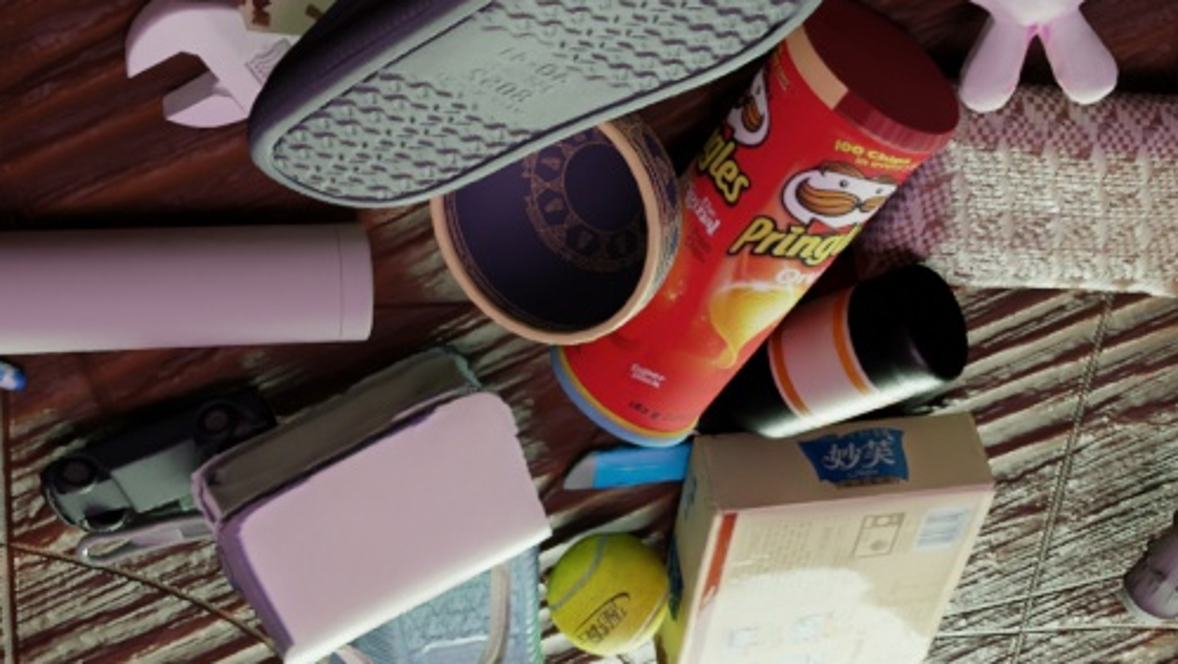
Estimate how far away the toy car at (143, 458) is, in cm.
103.0
